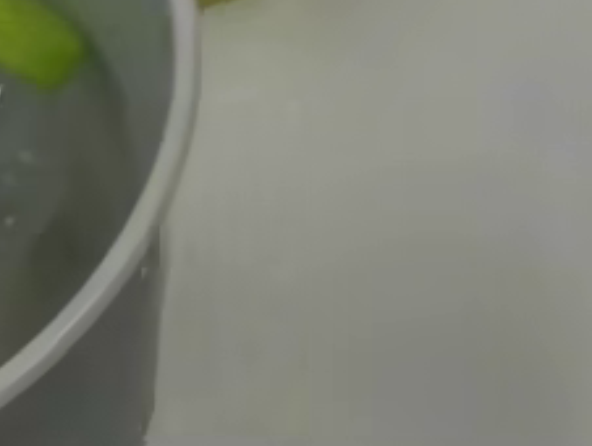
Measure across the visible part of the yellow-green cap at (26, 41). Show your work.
True size ≈ 2.5 cm
Edge pixels: (11, 73), (46, 2)
Size in pixels = √((46 − 11)² + (73 − 2)²) = 79 px
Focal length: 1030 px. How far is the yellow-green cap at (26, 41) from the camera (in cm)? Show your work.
Distance = focal length × true size ÷ size in pixels = 1030 × 2.5 ÷ 79 = 32.6 cm
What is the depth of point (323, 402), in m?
0.45
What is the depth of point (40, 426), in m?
0.24
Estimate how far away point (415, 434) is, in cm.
44.6
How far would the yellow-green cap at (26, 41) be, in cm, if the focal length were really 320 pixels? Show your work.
Distance = focal length × true size ÷ size in pixels = 320 × 2.5 ÷ 79 = 10.1 cm
